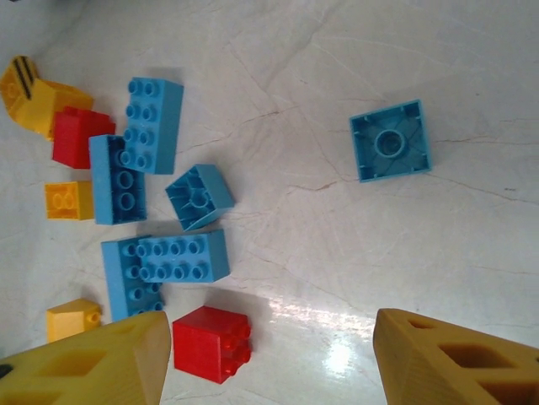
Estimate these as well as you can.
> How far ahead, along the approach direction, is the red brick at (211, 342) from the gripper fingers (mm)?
72 millimetres
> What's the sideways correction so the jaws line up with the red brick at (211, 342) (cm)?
3.4 centimetres left
